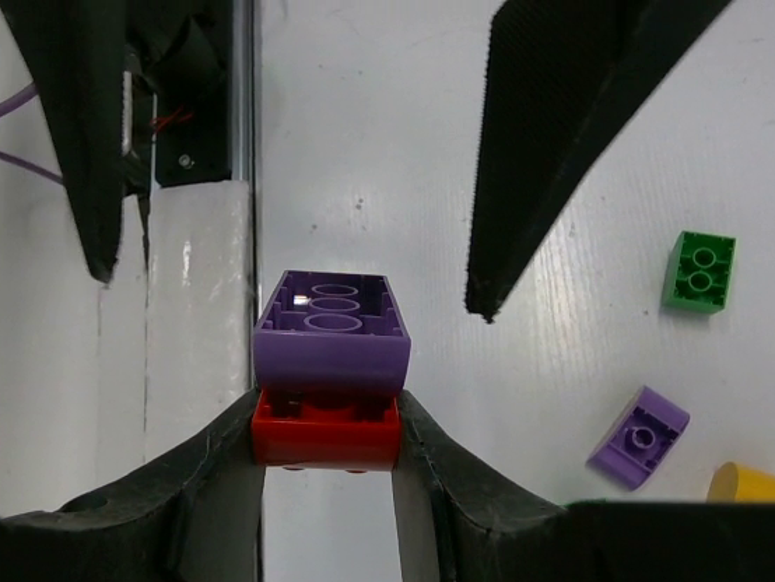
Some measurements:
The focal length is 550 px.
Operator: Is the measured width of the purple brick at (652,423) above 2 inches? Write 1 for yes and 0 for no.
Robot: 0
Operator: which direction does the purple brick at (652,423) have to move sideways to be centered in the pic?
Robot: left
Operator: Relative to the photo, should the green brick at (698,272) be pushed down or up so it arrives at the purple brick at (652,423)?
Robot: down
